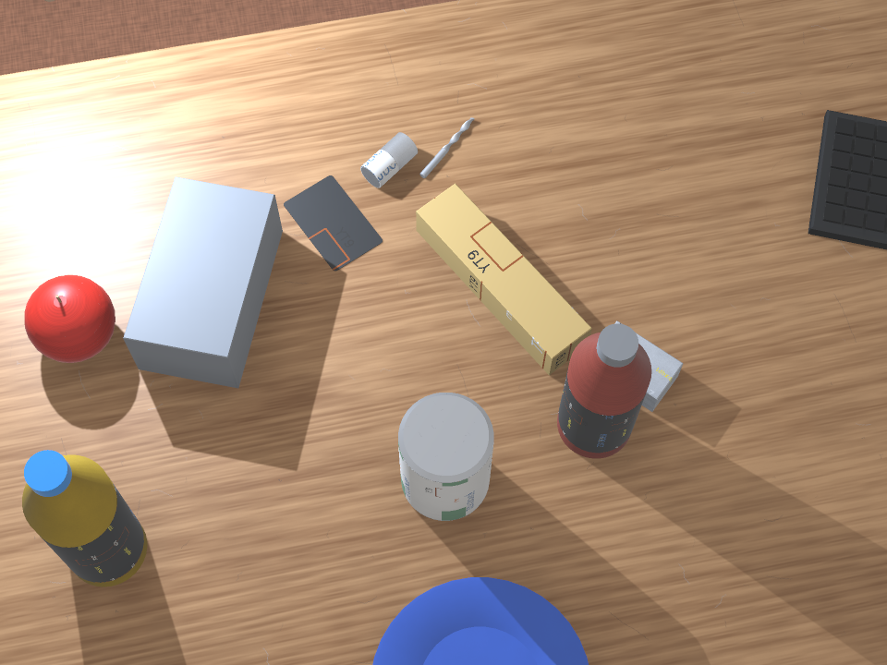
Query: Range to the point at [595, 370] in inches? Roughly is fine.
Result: 42in
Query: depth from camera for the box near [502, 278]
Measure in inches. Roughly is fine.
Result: 48in
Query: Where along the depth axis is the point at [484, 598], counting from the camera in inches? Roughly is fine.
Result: 44in
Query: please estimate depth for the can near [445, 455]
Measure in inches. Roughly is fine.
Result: 42in
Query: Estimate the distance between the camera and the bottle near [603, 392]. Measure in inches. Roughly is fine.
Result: 42in
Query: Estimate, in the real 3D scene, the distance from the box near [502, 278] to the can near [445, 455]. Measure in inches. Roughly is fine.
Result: 8in
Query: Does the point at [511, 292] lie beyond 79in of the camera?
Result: no
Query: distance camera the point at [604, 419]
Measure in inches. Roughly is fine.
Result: 43in
